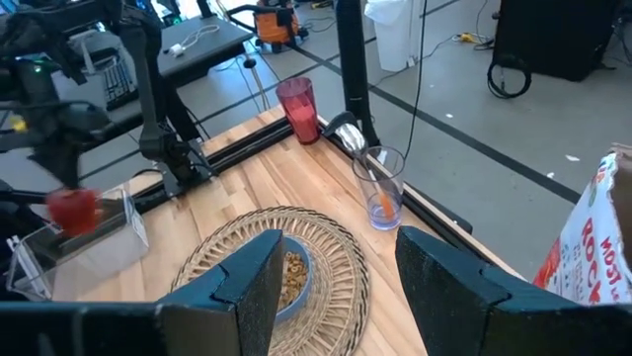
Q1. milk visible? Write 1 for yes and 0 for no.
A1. 0

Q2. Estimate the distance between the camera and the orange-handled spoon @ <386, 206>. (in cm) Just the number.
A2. 56.5

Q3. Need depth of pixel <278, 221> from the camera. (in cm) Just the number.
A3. 68.2

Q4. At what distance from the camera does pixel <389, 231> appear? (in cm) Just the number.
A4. 61.1

